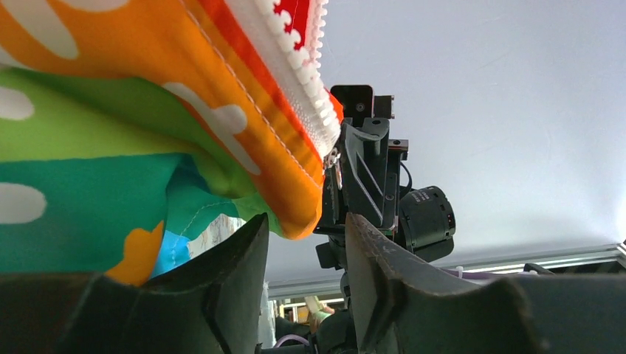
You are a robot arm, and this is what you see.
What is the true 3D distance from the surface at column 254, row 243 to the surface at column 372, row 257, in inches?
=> 1.5
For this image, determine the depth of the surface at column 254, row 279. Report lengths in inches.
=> 3.8
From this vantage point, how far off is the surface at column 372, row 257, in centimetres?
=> 8.9
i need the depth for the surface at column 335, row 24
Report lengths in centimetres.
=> 44.2
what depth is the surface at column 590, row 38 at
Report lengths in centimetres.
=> 50.3
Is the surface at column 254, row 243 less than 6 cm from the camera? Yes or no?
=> no
